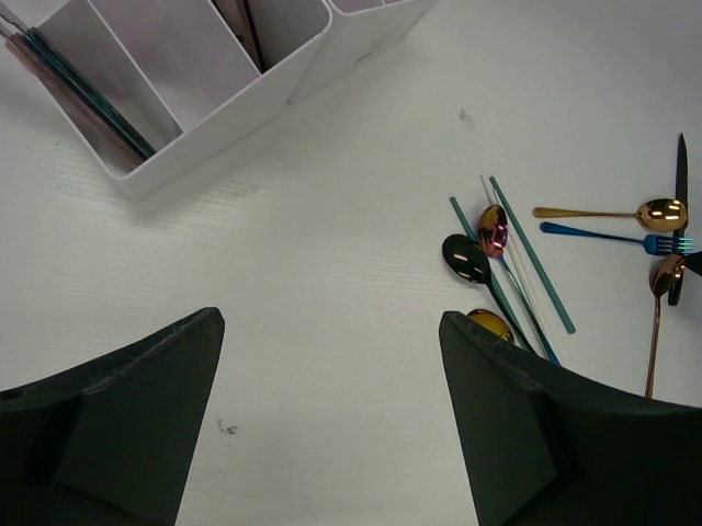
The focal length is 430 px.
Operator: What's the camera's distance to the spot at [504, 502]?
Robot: The distance from the camera to the spot at [504, 502] is 3.6 inches.
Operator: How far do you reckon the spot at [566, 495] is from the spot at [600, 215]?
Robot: The spot at [600, 215] lies at a distance from the spot at [566, 495] of about 19.2 inches.
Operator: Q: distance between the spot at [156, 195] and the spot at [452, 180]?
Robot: Going straight from the spot at [156, 195] to the spot at [452, 180] covers 10.4 inches.
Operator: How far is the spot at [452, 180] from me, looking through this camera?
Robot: Looking through the camera, the spot at [452, 180] is about 16.2 inches away.
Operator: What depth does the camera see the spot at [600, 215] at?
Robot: The spot at [600, 215] appears at a camera distance of 18.7 inches.
